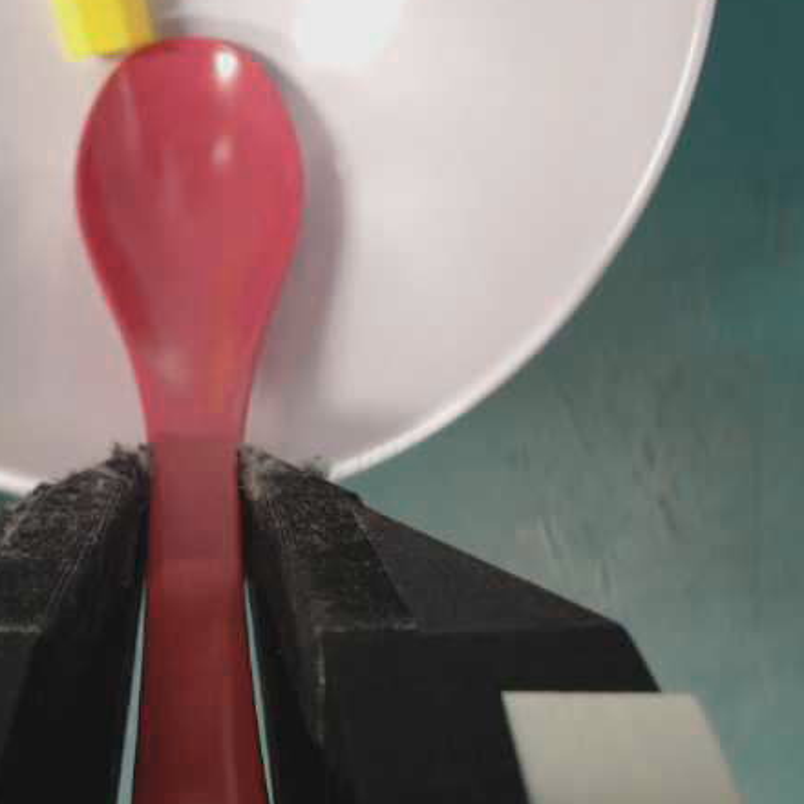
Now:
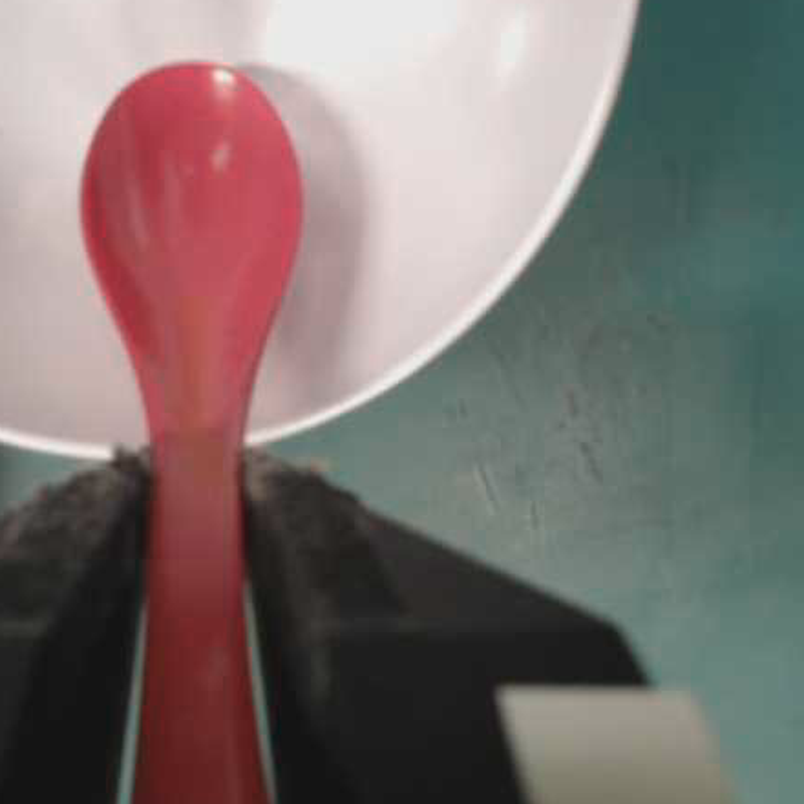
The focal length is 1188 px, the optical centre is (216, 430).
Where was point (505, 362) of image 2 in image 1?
[572, 405]
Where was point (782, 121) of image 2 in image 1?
out of view
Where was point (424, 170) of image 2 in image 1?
[479, 182]
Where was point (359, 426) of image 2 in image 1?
[409, 474]
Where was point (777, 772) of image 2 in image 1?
out of view
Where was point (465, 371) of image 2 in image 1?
[527, 415]
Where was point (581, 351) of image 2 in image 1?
[658, 394]
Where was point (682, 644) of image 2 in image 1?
[773, 725]
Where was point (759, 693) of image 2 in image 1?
out of view
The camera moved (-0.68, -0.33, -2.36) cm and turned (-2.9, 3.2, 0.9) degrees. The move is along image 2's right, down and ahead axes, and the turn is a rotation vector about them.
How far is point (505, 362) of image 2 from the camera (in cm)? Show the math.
Match in image 1: (572, 405)
Lens distortion: small
Without the rotation = (572, 405) rotated by (2.9, -3.2, -0.9) degrees = (501, 341)
Parallax in y = 341 - 362 = -21 px
Pixels from centre = 341 - 430 = -89 px
Depth = (focal length * move down - pixels from centre * move ahead) / parallax = (1188 * (-0.33) - (-89) * (-2.36)) / (-21) = (-392.04 - 210.04) / (-21) = -602.08 / (-21) = 28.7 cm
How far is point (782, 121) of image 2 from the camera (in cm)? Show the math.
Match in image 1: out of view, so can't triangulate
Estimated depth ~ 25.2 cm
